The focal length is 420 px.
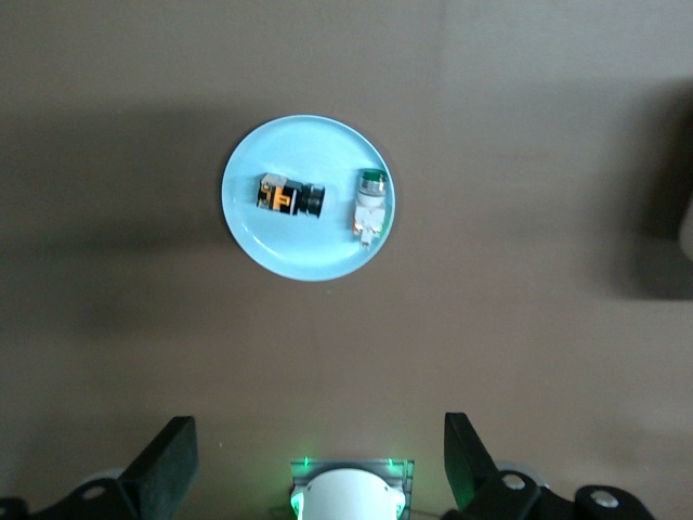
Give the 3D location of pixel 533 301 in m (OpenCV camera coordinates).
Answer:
(0.230, 0.047, 0.525)

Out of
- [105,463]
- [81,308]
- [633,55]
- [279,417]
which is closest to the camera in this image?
[633,55]

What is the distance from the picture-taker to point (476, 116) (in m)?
0.424

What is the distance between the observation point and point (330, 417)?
2.040ft

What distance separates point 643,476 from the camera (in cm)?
67.4

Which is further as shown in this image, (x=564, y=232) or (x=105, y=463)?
(x=105, y=463)

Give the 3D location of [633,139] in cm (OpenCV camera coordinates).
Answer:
(29.5, -13.0, 43.2)

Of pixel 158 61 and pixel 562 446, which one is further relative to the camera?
pixel 562 446

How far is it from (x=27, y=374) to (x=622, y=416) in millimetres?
863

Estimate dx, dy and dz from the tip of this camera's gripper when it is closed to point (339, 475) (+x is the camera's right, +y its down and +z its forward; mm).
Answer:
(-6, 268, 490)

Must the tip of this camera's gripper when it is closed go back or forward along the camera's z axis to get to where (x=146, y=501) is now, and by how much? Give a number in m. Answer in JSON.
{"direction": "back", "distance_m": 0.051}

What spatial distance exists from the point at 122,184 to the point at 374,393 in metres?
0.418

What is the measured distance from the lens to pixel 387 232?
0.463 meters

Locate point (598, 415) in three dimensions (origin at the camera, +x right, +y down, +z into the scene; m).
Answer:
(0.367, 0.223, 0.614)

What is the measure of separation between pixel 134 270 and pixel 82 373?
20.2 centimetres

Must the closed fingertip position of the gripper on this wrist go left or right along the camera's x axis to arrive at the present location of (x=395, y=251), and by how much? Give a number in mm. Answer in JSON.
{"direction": "right", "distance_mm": 64}

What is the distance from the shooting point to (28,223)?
1.585 feet

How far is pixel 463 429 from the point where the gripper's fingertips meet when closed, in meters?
0.057

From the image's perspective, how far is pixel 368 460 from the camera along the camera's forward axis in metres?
0.666

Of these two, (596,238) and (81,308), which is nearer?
(596,238)

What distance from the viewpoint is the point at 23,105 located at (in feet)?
1.388

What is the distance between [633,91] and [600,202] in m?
0.115

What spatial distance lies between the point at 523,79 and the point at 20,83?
49.8 centimetres

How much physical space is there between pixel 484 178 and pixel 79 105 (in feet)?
1.402

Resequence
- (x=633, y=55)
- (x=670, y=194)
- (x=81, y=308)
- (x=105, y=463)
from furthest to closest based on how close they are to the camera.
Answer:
(x=105, y=463)
(x=81, y=308)
(x=670, y=194)
(x=633, y=55)

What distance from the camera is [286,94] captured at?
16.39 inches

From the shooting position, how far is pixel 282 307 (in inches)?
20.97
